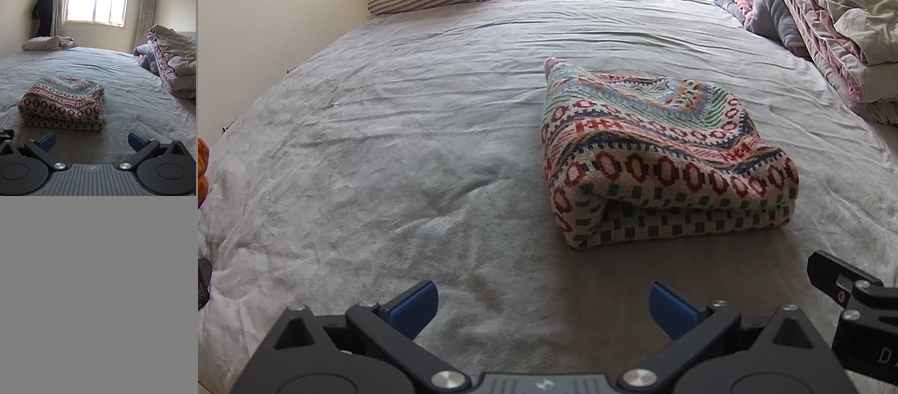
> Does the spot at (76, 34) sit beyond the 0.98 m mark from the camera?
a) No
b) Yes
b) Yes
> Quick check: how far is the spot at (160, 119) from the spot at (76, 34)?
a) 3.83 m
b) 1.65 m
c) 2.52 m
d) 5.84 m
c) 2.52 m
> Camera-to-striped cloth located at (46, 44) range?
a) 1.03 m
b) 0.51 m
a) 1.03 m
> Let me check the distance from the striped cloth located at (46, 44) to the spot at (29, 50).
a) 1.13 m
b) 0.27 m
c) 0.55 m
b) 0.27 m
